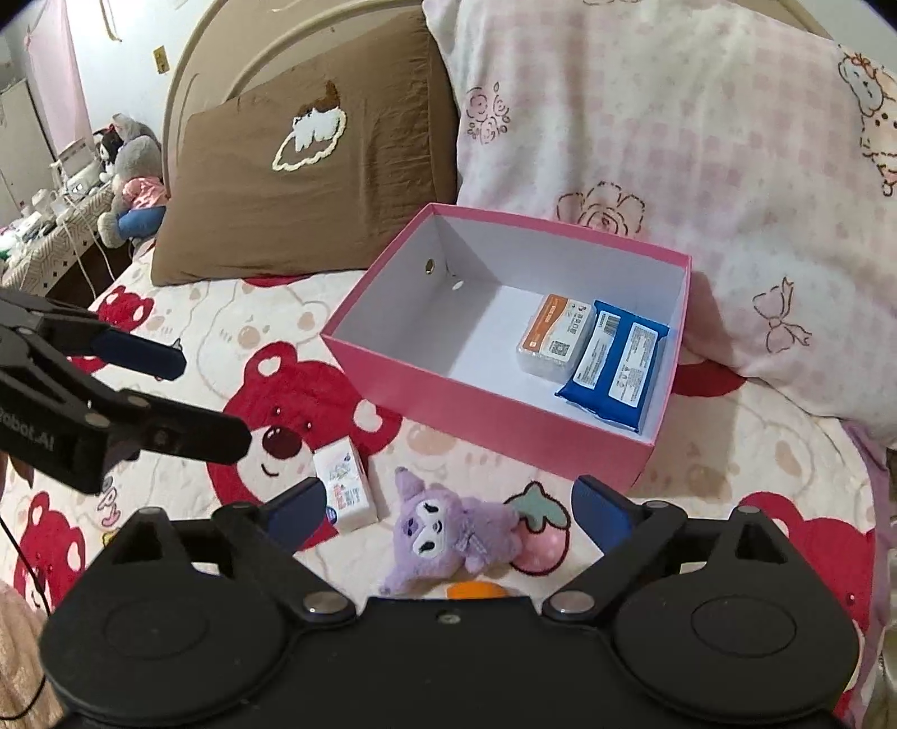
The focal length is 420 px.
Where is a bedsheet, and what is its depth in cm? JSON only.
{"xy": [733, 444], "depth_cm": 32.7}
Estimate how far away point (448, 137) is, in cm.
45.3
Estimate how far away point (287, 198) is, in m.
0.527
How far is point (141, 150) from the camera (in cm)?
88.2
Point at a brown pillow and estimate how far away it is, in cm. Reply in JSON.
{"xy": [369, 112], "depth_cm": 43.1}
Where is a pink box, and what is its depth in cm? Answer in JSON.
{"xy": [428, 332], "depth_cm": 47.8}
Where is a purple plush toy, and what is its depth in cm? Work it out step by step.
Location: (443, 533)
Edge pixels: (393, 531), (521, 548)
Span in the image = sqrt((521 - 393)^2 + (548 - 531)^2) = 129 px
True span: about 10.5 cm
Depth = focal length * true span / span in the image = 420 * 10.5 / 129 = 34.2 cm
